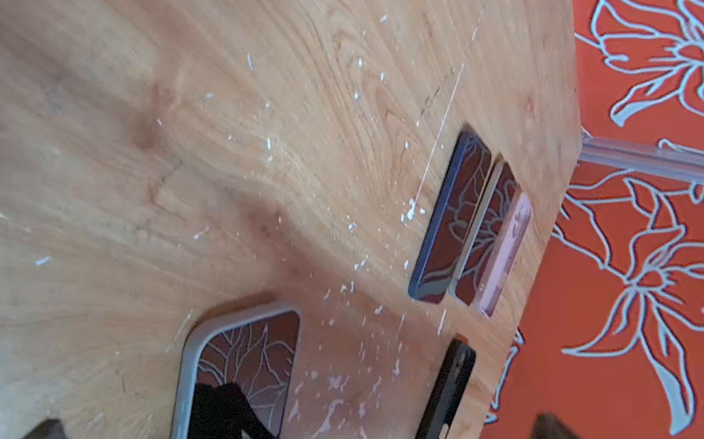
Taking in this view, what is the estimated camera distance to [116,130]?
155 mm

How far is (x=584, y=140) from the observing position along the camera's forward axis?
0.947 meters

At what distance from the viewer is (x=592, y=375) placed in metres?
0.852

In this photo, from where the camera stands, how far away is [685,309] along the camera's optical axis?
833mm

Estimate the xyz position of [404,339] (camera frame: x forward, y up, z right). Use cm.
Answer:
(43.6, -9.9, 4.4)

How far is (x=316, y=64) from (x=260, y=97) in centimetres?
4.3

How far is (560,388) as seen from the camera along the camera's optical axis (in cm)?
86.3

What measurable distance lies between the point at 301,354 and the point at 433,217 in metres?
0.173

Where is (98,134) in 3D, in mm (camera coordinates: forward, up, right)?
(150, 28, -90)

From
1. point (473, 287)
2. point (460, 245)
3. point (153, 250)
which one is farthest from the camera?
point (473, 287)

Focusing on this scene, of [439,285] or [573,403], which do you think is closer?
[439,285]

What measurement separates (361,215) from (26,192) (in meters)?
0.210

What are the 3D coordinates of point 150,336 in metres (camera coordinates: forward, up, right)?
(0.193, -0.047, -0.088)

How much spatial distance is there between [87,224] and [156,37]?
0.069m

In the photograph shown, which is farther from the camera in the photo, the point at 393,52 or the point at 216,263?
the point at 393,52

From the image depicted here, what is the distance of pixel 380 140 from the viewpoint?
0.310 m

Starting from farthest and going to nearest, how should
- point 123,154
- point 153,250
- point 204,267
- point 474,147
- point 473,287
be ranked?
point 473,287 > point 474,147 > point 204,267 > point 153,250 > point 123,154

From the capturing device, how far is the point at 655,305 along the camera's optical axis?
2.789ft

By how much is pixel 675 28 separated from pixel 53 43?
29.12 inches

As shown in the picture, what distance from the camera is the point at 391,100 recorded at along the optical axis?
0.309m

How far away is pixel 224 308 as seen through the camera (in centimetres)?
22.8

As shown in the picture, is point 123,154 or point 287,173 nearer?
point 123,154

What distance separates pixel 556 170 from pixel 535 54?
0.286 meters
